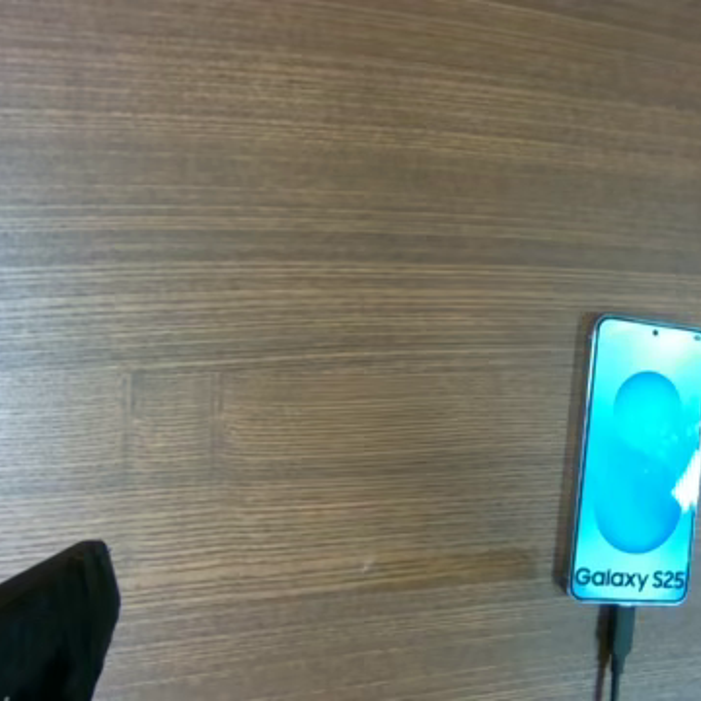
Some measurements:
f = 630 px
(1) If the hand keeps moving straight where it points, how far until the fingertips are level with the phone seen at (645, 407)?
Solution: 213 millimetres
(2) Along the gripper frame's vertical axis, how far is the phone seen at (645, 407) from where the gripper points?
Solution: Down by 99 millimetres
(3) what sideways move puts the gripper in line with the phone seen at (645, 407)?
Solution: Right by 114 millimetres
